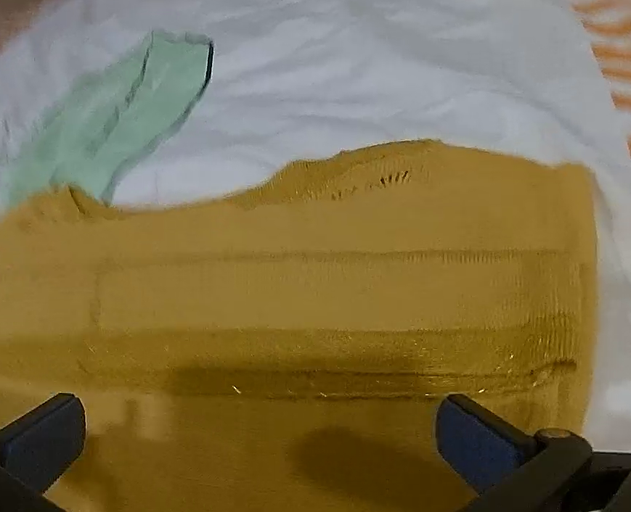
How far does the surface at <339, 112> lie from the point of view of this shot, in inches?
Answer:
11.1 inches.
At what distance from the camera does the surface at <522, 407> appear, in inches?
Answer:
6.0 inches.
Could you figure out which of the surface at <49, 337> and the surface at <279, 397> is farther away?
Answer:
The surface at <49, 337>.
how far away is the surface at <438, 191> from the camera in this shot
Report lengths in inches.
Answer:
8.5 inches.
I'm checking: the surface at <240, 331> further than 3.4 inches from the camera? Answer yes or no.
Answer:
Yes.
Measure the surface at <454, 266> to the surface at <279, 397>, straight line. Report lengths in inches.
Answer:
3.1 inches.
